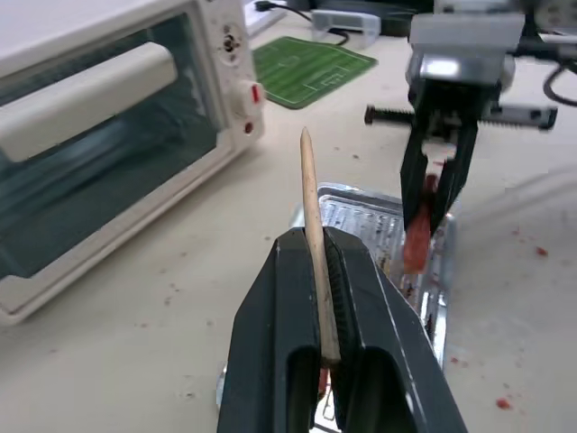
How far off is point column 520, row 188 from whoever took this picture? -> 13.4 inches
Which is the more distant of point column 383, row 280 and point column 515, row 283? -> point column 515, row 283
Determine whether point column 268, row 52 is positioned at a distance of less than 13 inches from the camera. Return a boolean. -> false
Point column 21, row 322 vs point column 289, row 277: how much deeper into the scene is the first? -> 8.9 inches
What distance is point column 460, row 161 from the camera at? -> 9.0 inches
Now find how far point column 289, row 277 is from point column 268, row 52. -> 26.1 inches
